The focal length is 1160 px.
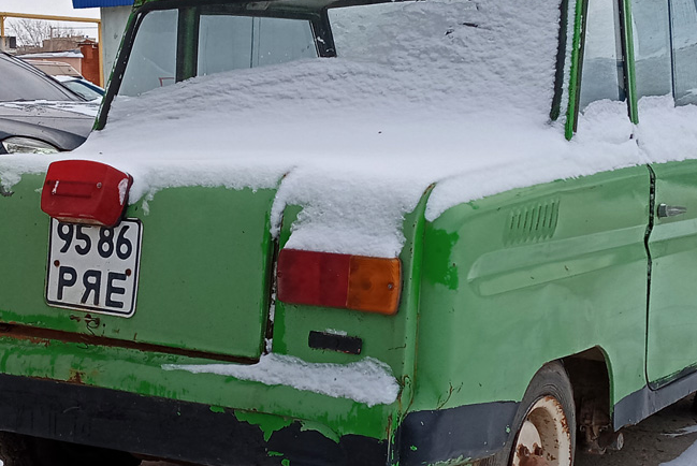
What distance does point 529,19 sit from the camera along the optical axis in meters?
3.34

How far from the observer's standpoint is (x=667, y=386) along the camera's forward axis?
3.74 m

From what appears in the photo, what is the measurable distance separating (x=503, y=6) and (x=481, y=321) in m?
1.12

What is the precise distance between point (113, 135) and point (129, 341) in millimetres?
1124

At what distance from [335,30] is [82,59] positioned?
31.1 meters

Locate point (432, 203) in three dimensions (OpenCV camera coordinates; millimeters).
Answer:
(188, -66, 2587)

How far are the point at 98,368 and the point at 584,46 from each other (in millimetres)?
1623

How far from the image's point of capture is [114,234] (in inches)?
116

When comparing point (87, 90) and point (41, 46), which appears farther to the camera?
point (41, 46)

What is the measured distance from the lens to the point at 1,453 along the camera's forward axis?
372 centimetres

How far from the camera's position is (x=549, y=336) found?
2.97 meters

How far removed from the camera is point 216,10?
151 inches

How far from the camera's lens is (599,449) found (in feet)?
12.0

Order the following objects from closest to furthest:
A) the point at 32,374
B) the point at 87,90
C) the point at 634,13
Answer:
the point at 32,374 → the point at 634,13 → the point at 87,90

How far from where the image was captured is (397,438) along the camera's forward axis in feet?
8.40

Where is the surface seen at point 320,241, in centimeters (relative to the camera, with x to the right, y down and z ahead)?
(-6, 2, 265)

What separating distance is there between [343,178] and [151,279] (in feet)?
1.85

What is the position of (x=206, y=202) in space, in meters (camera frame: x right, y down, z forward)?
(-0.35, -0.08, 2.83)

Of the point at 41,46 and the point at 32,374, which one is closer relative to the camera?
the point at 32,374

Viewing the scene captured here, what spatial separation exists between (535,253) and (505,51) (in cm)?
74

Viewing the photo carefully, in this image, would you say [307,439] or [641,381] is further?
[641,381]

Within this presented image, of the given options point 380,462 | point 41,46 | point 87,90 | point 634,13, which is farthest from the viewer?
point 41,46

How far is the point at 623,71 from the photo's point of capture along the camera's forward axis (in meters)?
3.54
